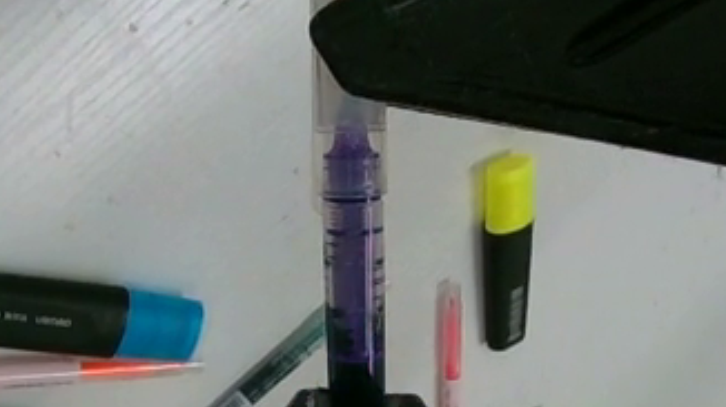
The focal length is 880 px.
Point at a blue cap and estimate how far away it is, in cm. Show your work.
Position in the image: (163, 323)
Edge pixels: (156, 358), (166, 294)
Apparent size = sqrt((166 - 156)^2 + (358 - 294)^2) = 65 px
Actual size: about 2.4 cm
Distance from the camera = focal length * actual size / apparent size = 880 * 2.4 / 65 = 32.5 cm
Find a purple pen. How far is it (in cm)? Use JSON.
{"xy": [350, 163], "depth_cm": 13.5}
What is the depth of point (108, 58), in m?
0.289
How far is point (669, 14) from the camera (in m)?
0.116
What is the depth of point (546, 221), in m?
0.458
